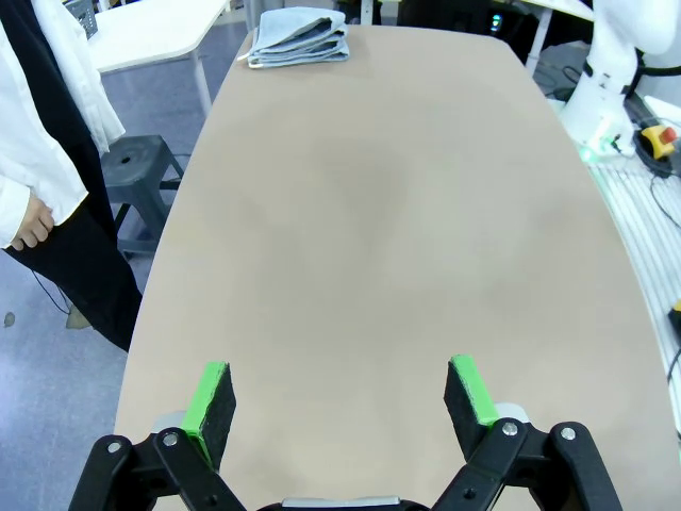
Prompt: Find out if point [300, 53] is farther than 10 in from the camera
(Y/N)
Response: Y

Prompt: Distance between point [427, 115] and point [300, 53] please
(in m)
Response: Around 0.27 m

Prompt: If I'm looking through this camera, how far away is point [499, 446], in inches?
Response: Around 3 in

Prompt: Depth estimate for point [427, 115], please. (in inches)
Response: Around 22 in

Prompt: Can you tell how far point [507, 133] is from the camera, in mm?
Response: Around 542 mm

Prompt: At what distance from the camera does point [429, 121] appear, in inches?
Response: Around 22 in

